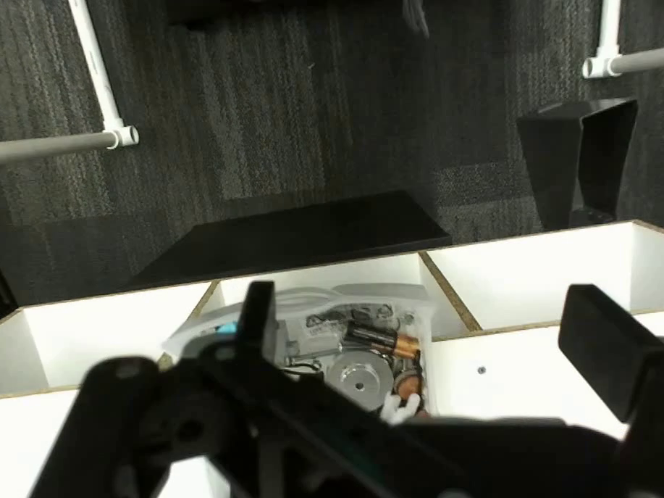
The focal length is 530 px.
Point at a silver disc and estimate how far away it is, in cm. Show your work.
Position in the image: (358, 375)
Edges: (337, 359), (388, 393)
Apparent size = √((388 - 337)² + (393 - 359)²) = 61 px
Actual size ≈ 4.1 cm
Depth = focal length · actual size / apparent size = 530 · 4.1 / 61 = 35.6 cm
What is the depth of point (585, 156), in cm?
105.6
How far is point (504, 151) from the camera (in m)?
1.212
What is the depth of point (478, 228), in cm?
126.4
